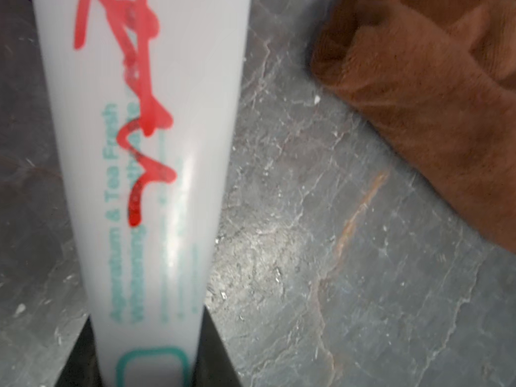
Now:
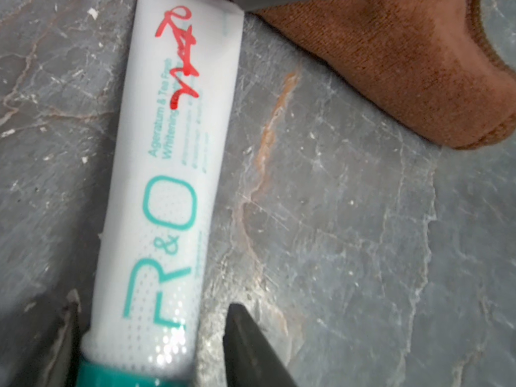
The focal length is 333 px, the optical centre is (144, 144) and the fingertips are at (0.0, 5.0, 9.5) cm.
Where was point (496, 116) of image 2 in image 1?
out of view
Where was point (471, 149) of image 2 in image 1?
out of view
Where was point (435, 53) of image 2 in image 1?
[515, 200]
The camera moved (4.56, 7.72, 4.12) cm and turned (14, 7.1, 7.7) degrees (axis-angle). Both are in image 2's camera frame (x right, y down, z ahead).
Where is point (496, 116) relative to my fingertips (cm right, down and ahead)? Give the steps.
Match in image 1: out of view, so can't triangulate
Estimated depth: about 14.5 cm
Right of the camera = (x - centre x) * depth / focal length = (496 - 144) * 14.5 / 333 = 15.3 cm
Down from the camera = (y - centre y) * depth / focal length = (116 - 144) * 14.5 / 333 = -1.2 cm
From the fingertips = (right, down, depth) - fingertips = (15.3, -1.2, 14.5) - (0.0, 5.0, 9.5) = (15.3, -6.2, 5.0) cm
Between the fingers? no
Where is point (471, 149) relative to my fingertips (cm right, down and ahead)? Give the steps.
Match in image 1: out of view, so can't triangulate
Estimated depth: about 15.9 cm
Right of the camera = (x - centre x) * depth / focal length = (471 - 144) * 15.9 / 333 = 15.6 cm
Down from the camera = (y - centre y) * depth / focal length = (149 - 144) * 15.9 / 333 = 0.2 cm
From the fingertips = (right, down, depth) - fingertips = (15.6, 0.2, 15.9) - (0.0, 5.0, 9.5) = (15.6, -4.8, 6.4) cm
Between the fingers? no
